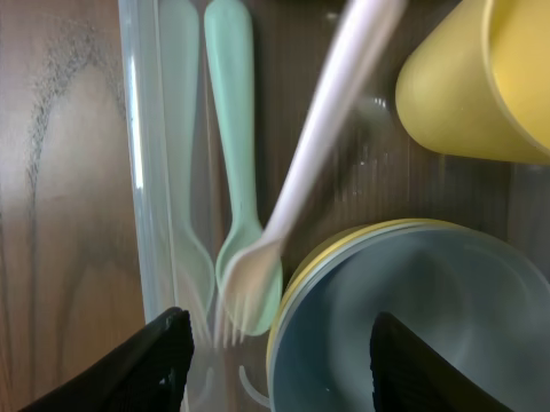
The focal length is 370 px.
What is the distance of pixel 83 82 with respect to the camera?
0.178 metres

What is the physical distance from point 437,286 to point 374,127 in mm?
86

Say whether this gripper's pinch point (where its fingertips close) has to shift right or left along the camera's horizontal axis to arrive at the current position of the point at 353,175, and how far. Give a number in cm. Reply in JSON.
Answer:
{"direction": "right", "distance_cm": 4.1}

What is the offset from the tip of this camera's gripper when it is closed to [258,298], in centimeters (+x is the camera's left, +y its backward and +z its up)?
(0.9, -10.1, -1.4)

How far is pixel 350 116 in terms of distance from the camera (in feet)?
0.622

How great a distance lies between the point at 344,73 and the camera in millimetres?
185

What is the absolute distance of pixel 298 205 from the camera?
19.1 cm

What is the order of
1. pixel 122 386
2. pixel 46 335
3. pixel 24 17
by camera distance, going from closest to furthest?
pixel 122 386 < pixel 24 17 < pixel 46 335

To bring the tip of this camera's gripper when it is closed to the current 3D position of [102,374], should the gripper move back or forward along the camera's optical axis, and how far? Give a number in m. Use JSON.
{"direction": "back", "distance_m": 0.030}

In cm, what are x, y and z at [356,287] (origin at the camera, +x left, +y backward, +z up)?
(-4.0, -18.1, -4.0)

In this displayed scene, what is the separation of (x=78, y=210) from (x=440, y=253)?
0.178m

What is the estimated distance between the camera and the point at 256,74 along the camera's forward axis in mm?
182

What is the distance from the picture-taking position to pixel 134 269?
193mm

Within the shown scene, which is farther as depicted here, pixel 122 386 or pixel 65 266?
pixel 65 266

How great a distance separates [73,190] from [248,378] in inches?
5.37

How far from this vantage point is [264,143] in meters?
0.187

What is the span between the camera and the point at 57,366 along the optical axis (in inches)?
7.74

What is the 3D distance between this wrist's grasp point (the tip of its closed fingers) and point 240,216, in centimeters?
9.7

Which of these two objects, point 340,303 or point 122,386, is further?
point 340,303

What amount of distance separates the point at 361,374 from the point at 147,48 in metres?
0.195

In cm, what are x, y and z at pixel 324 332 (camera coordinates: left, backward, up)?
(-2.5, -18.4, -6.3)

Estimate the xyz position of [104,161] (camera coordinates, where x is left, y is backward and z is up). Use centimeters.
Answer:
(8.4, -18.4, 2.2)

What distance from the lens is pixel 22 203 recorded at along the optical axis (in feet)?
0.599

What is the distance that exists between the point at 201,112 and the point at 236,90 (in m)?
0.023

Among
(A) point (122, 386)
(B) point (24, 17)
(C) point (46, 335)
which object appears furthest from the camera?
(C) point (46, 335)

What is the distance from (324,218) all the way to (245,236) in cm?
4.3
